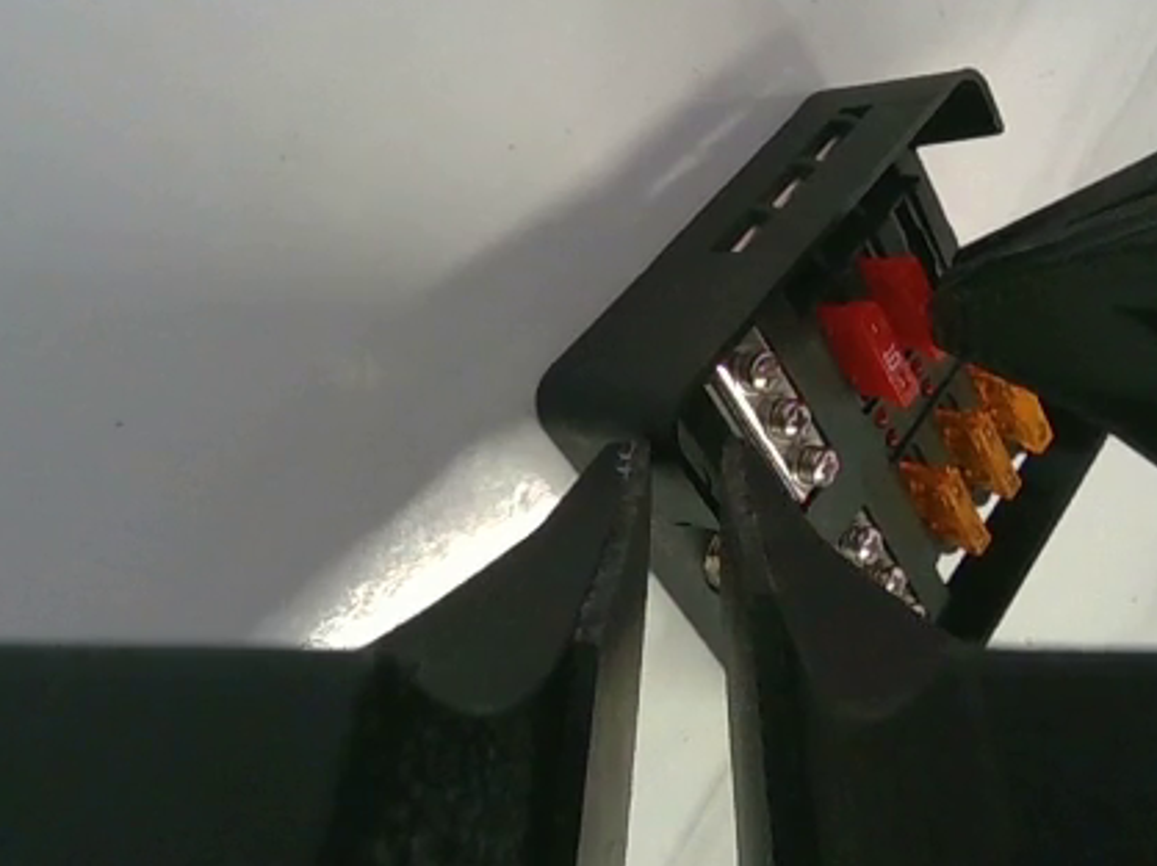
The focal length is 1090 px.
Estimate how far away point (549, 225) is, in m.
0.166
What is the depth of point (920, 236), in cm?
18.7
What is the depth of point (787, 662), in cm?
7.4
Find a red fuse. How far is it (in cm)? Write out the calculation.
Pixel: (864, 347)
Edge pixels: (844, 304), (893, 403)
Size in pixels = sqrt((893 - 844)^2 + (403 - 304)^2) = 110 px
True size ≈ 1.8 cm
Distance from the camera = focal length * true size / size in pixels = 1090 * 1.8 / 110 = 17.8 cm
